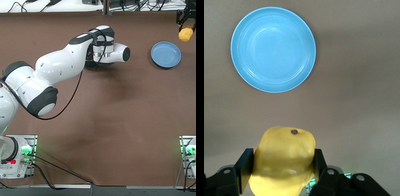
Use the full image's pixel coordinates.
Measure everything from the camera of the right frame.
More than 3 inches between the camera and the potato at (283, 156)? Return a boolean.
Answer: true
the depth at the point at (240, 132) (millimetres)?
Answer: 482 millimetres
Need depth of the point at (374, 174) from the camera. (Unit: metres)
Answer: 0.661 metres
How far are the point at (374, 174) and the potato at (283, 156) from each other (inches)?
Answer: 26.2 inches
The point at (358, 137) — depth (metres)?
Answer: 0.554 metres
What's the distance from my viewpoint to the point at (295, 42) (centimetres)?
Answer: 37.9 centimetres
